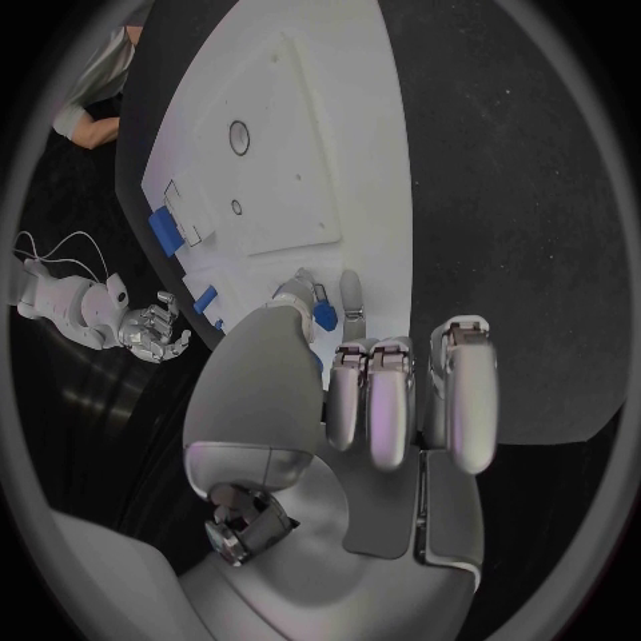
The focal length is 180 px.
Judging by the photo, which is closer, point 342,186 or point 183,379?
point 342,186

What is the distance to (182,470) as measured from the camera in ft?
1.969

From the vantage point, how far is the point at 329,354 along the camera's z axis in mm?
227

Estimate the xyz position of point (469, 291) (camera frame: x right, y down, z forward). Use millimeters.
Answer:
(112, -18, 112)

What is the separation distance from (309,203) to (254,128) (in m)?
0.059

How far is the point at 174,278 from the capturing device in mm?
333

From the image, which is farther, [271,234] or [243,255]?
[243,255]

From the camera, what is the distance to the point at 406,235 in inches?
4.30

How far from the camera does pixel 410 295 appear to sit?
0.444 ft

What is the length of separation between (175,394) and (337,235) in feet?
3.567

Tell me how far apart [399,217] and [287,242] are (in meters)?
0.085

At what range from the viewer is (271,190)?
0.380ft

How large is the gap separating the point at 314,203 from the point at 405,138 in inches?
2.61

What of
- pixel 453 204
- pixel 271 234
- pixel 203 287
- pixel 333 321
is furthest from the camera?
pixel 203 287

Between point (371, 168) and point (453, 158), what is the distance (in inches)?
1.97

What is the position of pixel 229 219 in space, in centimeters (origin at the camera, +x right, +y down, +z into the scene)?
(-9.0, -7.7, 14.9)

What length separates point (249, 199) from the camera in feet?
0.417

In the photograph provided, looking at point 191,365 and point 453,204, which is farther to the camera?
point 191,365

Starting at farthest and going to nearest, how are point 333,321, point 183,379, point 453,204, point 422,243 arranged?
point 183,379 > point 333,321 > point 422,243 > point 453,204

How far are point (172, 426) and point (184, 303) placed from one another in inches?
27.56

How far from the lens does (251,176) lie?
11.4 centimetres

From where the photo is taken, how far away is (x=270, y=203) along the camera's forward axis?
0.404 feet

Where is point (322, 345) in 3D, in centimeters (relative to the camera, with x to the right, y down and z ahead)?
(-0.2, 2.4, 22.0)
